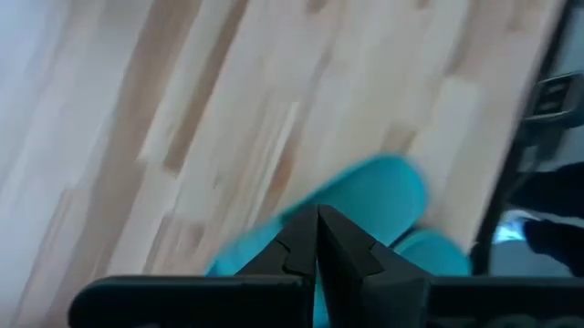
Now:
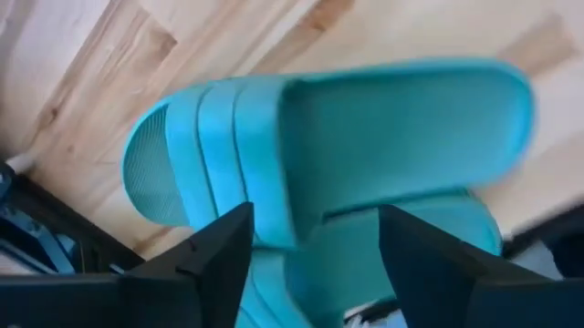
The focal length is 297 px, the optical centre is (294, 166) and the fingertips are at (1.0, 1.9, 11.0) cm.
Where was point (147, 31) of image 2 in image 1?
[186, 230]
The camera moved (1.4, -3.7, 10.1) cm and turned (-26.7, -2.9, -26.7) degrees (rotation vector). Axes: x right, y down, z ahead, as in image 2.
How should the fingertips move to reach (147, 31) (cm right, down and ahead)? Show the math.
In image 1: (186, 230)
Lens distortion: small
With the camera's turn undone = (186, 230) rotated by (26.7, 2.9, 26.7) degrees = (213, 40)
Parallax in x = 213 − 147 = 66 px
Pixels from centre = 213 − 294 = -81 px
Depth = (focal length × move right − pixels from centre × move ahead) / parallax = (297 × 1.4 − (-81) × 10.1) / 66 = (415.8 − (-818.1)) / 66 = 1233.9 / 66 = 18.7 cm
Right of the camera ≈ -9.3 cm
Down from the camera ≈ -8.6 cm
Offset = (right, down, depth) − fingertips = (-9.3, -8.6, 18.7) − (1.0, 1.9, 11.0) = (-10.3, -10.5, 7.7) cm
Is that point where the fingertips would close? no
